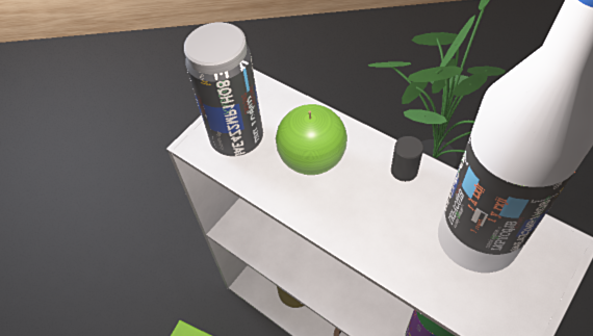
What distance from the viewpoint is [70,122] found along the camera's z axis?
47.86 inches

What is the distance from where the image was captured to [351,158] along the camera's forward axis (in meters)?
0.586

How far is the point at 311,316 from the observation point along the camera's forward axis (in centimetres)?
91.4

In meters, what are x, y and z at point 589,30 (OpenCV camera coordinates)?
(0.158, -0.074, 0.295)

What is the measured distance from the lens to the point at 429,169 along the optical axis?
573mm

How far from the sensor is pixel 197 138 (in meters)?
0.614

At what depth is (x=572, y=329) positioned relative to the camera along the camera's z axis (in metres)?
0.892

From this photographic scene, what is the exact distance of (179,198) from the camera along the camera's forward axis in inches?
42.40

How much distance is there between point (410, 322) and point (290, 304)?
320mm

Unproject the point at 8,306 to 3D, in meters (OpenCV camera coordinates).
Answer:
(-0.549, 0.264, 0.957)

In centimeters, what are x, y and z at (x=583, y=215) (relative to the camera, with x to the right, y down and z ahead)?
(53.1, 9.0, 100.9)

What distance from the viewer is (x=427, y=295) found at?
49.2cm

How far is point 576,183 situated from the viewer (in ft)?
3.444

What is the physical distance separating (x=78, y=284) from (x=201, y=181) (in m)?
0.456
